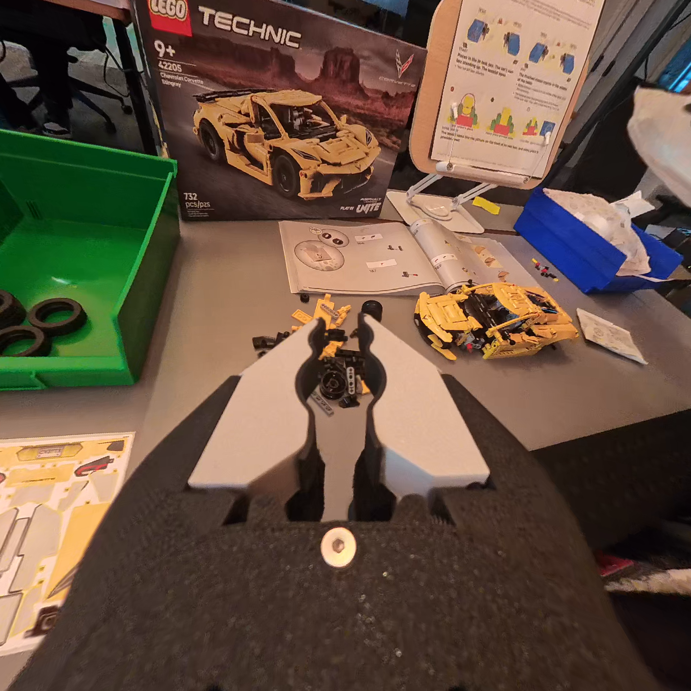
the surface at <640, 84> depth value: 42.8 in.
Euclidean the surface at <370, 143>–the surface at <137, 565>: 23.7 in.
the surface at <688, 178> camera depth: 13.6 in.
the surface at <137, 565> distance from lens: 2.0 in.
viewer distance to the surface at <354, 497>: 10.6 in.
